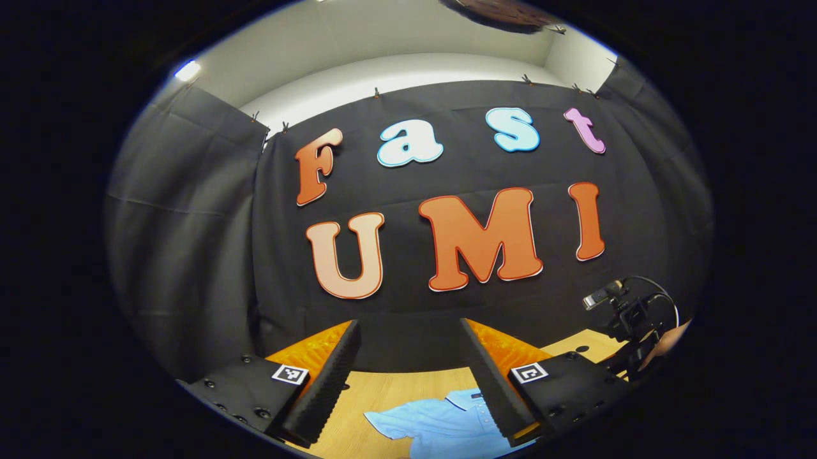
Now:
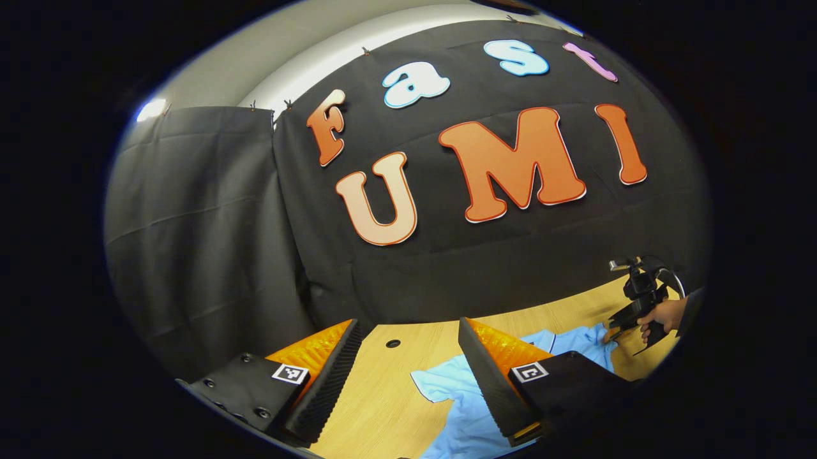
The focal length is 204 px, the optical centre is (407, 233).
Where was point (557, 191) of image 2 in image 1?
[516, 269]
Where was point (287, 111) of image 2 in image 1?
[281, 135]
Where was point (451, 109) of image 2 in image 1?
[437, 179]
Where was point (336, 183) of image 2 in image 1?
[308, 227]
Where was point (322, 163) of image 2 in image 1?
[298, 202]
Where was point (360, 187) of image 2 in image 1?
[332, 238]
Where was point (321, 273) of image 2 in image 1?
[274, 310]
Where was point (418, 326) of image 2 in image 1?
[367, 374]
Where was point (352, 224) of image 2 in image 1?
[315, 271]
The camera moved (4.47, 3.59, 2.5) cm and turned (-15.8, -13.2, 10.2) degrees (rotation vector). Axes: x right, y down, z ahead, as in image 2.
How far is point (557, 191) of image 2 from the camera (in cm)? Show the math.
In image 1: (516, 269)
Lens distortion: too large to triangulate
Depth by eye ≈ 41.7 cm
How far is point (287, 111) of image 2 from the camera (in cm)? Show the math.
In image 1: (281, 135)
Lens distortion: too large to triangulate
Depth by eye ≈ 80.6 cm
